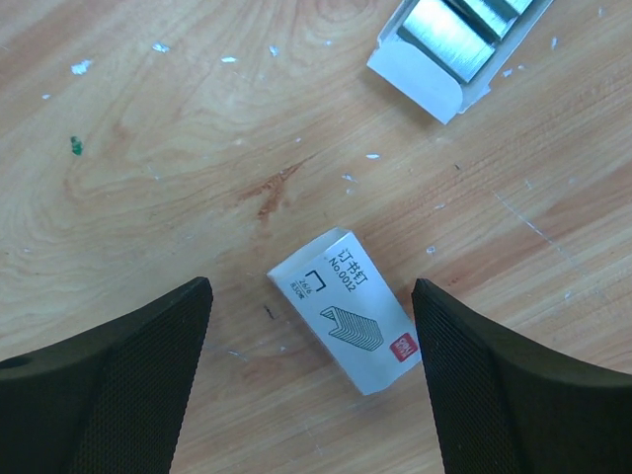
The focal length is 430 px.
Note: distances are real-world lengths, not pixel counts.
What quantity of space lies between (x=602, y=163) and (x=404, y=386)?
111 mm

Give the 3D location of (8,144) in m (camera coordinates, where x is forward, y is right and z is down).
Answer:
(0.143, -0.103, -0.031)

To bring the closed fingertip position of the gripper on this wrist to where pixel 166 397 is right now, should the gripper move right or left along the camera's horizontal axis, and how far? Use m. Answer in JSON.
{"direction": "left", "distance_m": 0.037}

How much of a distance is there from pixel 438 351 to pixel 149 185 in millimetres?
108

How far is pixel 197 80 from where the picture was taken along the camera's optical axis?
0.440ft

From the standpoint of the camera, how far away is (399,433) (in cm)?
18.2

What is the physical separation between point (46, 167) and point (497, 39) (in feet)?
0.486

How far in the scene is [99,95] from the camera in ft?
0.449

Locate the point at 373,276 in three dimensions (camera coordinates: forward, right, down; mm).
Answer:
(137, 19, 13)

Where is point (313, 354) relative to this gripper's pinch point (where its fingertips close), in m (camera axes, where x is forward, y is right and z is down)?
(0.020, 0.001, 0.028)

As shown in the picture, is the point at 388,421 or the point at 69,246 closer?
the point at 69,246

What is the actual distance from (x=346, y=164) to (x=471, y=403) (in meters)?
0.083

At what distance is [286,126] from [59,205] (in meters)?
0.085

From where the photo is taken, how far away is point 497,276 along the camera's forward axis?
155mm

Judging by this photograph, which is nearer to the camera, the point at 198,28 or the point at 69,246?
the point at 198,28

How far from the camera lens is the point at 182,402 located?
12.5cm

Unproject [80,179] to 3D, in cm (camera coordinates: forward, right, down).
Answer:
(14.7, -8.1, -2.0)

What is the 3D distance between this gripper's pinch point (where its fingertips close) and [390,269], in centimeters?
3.1

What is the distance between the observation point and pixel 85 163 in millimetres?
145

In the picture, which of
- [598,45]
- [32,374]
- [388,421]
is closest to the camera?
[32,374]

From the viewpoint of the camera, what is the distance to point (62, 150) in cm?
14.4

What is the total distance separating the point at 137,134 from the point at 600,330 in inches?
7.28

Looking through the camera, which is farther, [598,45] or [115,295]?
[115,295]

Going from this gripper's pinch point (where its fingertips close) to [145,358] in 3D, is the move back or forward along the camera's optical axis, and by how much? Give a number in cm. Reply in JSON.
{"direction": "back", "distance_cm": 5.0}

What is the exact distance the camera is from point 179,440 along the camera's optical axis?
18.8 cm

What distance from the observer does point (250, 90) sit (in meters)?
0.135

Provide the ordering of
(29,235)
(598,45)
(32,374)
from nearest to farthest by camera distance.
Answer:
(32,374) < (598,45) < (29,235)
